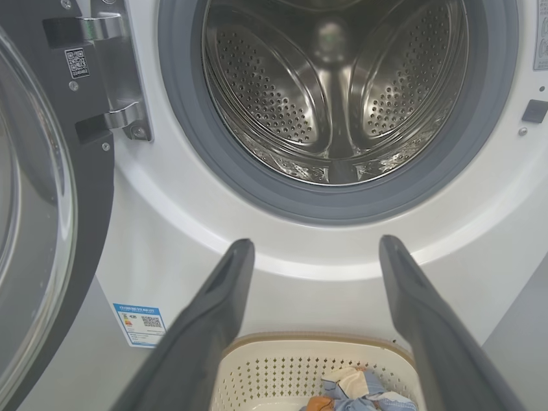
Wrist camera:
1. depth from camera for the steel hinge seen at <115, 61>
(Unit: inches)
approximately 11.1 in
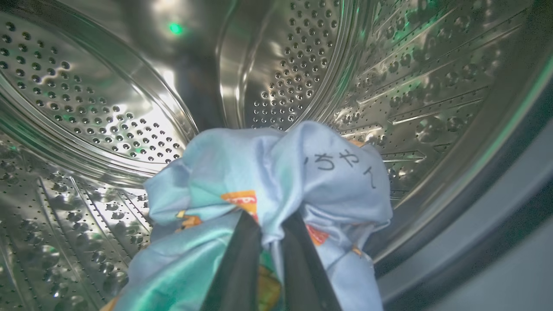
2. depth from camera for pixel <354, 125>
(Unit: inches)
approximately 11.9 in
